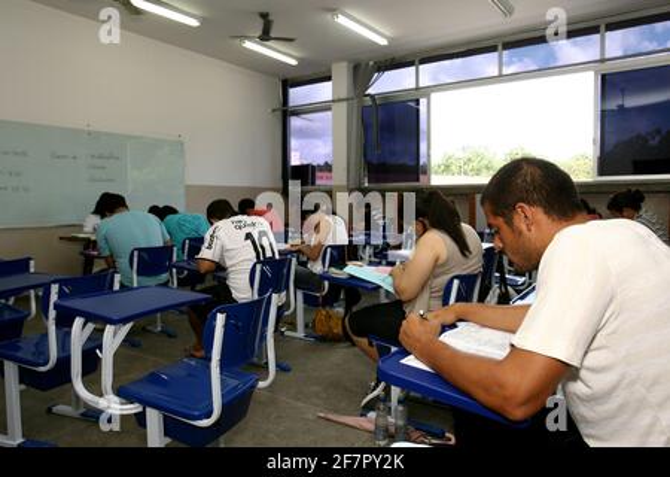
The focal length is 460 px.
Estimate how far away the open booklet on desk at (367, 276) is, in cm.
242.8
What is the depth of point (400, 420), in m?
2.301
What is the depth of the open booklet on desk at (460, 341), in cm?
129.4
